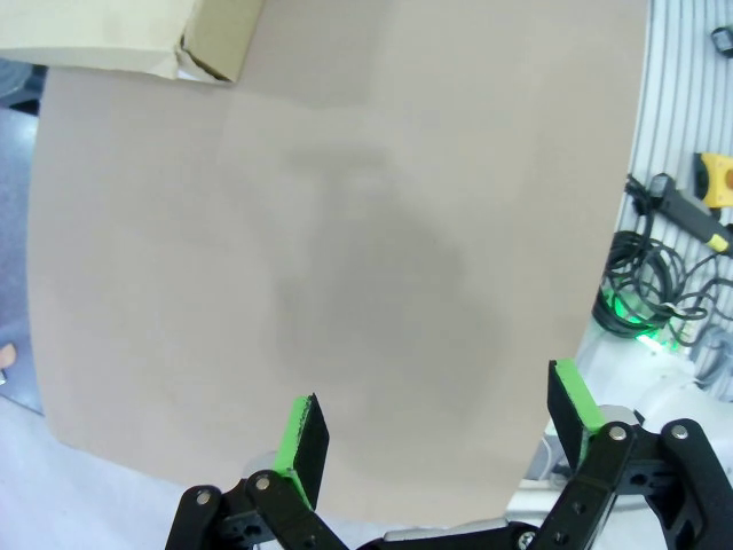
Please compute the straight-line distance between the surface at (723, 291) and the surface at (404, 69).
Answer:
Approx. 616 millimetres
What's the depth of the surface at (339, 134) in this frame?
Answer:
Approx. 333 millimetres
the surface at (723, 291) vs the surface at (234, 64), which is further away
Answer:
The surface at (723, 291)
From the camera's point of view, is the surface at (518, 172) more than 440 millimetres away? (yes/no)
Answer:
No
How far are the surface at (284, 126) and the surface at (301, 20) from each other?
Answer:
Approx. 97 millimetres
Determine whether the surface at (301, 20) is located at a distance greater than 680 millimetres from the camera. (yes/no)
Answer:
No
